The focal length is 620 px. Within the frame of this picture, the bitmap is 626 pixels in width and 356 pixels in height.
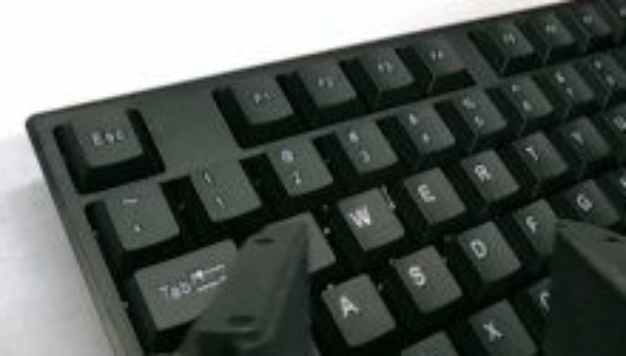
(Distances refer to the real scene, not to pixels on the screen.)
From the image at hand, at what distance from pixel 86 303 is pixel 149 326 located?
2.7cm

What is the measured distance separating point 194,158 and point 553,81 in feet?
0.364

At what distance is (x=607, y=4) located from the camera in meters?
0.217

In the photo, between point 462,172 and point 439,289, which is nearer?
point 439,289

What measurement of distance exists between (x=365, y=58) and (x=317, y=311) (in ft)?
0.251

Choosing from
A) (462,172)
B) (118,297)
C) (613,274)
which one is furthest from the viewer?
(462,172)

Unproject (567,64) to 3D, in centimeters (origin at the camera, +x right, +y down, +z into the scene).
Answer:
(8.5, -3.8, 20.1)

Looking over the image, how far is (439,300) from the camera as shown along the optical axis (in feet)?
0.449

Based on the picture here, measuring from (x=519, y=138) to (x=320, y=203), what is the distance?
0.220 feet

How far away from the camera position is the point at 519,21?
8.02 inches

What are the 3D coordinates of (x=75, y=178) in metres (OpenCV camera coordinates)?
(-0.051, 0.000, 0.142)

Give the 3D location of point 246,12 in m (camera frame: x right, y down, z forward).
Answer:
(-0.021, -0.054, 0.211)

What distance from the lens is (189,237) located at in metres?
0.139

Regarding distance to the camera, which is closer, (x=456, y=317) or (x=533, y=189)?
(x=456, y=317)

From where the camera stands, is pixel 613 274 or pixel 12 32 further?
pixel 12 32

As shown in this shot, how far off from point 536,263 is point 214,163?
8.3cm

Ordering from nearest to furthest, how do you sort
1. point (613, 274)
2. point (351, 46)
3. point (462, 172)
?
point (613, 274)
point (462, 172)
point (351, 46)

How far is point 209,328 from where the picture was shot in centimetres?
7.2

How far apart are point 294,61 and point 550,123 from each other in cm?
7.8

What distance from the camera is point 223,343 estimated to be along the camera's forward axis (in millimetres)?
71

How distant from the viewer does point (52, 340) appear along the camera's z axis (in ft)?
0.453

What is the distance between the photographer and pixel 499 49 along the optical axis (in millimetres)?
189

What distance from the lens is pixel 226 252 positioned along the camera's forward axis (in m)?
0.136
